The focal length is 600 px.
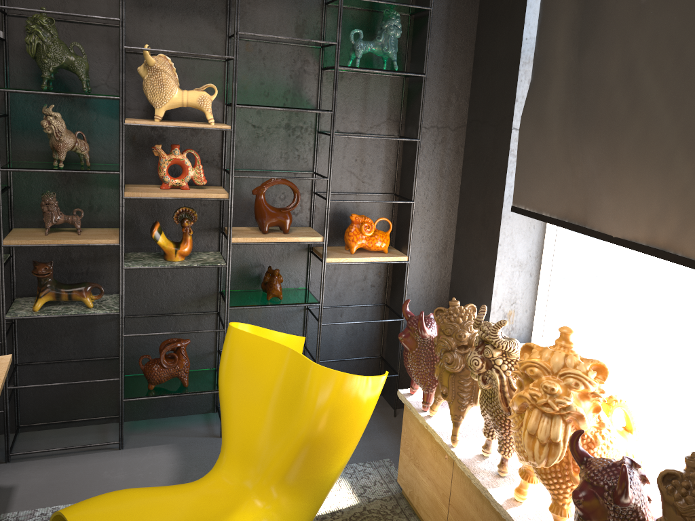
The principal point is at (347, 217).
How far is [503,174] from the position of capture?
3040mm

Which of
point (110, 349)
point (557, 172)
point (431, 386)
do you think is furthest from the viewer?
point (110, 349)

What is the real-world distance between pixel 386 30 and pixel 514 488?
7.30 ft

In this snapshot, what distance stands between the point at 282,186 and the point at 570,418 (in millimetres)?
2031

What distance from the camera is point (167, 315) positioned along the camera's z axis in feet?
10.5

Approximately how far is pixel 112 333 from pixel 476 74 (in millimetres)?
2385

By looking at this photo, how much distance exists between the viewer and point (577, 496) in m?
1.50

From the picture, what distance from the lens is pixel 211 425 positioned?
3277mm

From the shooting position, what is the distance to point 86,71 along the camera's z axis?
2.68 metres

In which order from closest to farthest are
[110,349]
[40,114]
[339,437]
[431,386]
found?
[339,437]
[431,386]
[40,114]
[110,349]

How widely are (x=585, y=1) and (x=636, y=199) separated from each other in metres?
0.88

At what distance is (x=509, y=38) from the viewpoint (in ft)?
9.83

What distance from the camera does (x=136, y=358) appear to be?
126 inches

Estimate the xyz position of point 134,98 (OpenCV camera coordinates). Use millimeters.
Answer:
(-1045, -585, 2948)

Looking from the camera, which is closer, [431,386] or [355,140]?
[431,386]

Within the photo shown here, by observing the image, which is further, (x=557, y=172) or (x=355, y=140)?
(x=355, y=140)

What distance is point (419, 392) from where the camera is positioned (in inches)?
105

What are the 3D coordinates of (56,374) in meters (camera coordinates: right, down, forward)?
(-1.49, 0.81, 3.08)

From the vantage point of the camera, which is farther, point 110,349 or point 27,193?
point 110,349

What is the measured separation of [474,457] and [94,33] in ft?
8.17

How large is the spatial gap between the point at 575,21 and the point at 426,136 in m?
0.99

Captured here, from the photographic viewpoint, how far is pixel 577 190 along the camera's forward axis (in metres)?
2.56

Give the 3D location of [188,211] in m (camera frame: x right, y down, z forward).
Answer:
(-0.79, -0.03, 2.99)
